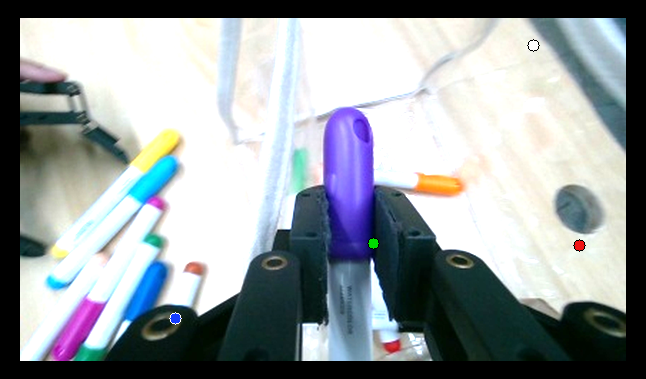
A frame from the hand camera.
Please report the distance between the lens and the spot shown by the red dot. 29.0 cm
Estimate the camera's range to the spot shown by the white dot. 34.9 cm
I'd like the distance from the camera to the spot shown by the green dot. 10.6 cm
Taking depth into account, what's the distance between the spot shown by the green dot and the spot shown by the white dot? 37.5 cm
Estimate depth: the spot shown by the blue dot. 6.1 cm
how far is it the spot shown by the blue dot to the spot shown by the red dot 35.6 cm
